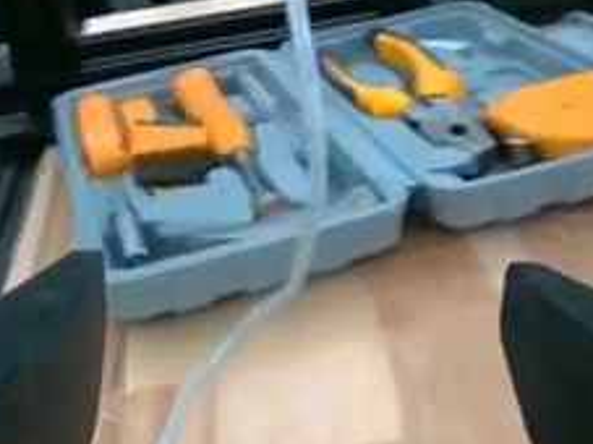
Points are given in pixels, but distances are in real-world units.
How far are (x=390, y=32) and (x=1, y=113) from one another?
233 mm

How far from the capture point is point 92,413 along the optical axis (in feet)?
0.32

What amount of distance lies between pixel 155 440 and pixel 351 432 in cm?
5.8

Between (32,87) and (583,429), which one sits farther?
(32,87)

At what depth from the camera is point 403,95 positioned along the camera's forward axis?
39.7cm

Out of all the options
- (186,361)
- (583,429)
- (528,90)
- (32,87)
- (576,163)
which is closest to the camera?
(583,429)

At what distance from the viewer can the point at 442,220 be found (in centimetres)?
32.3

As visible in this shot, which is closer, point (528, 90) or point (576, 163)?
point (576, 163)

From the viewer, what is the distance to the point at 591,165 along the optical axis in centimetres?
32.6

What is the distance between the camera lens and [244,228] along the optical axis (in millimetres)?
318

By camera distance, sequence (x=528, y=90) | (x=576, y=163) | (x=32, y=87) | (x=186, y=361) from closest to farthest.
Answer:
(x=186, y=361)
(x=576, y=163)
(x=528, y=90)
(x=32, y=87)

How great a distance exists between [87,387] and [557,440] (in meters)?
0.05

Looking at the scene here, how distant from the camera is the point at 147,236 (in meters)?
0.32

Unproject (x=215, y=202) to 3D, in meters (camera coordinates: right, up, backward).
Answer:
(-0.033, 0.008, -0.336)

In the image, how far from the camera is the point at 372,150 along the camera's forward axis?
13.86 inches

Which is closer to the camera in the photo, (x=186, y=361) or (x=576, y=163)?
(x=186, y=361)

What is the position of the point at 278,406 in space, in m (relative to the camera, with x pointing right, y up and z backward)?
(-0.006, -0.055, -0.262)

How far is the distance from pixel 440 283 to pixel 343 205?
0.149 ft

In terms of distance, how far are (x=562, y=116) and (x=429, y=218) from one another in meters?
0.07

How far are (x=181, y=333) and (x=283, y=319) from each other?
3.6 centimetres

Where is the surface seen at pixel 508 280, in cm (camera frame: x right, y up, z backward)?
(2.7, -0.7, -11.1)

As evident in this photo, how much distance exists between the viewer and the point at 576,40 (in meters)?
0.42

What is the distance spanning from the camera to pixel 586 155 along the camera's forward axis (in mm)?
324
